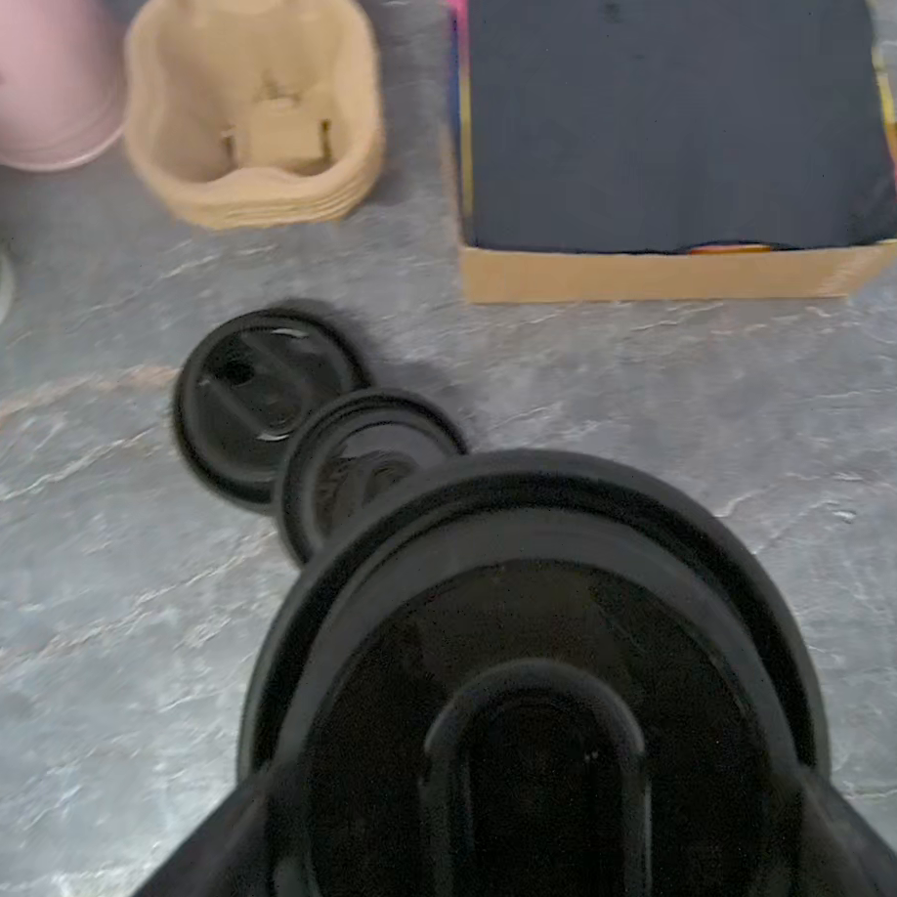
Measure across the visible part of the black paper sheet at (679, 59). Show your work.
Physical span ≈ 19.2 cm
Endpoints: (470, 59), (871, 59)
Span in pixels = 871 − 470 = 401 px
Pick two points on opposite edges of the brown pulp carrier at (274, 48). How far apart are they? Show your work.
Physical span ≈ 10.8 cm
Endpoints: (125, 48), (376, 48)
Span in pixels = 376 − 125 = 251 px
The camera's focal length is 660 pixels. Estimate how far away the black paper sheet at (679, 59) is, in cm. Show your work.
Depth = focal length × physical span / span in pixels = 660 × 19.2 / 401 = 31.6 cm
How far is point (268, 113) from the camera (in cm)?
32.7
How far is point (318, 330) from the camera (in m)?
0.301
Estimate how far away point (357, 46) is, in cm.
29.3
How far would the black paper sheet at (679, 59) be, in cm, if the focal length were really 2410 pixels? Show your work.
Depth = focal length × physical span / span in pixels = 2410 × 19.2 / 401 = 115.4 cm
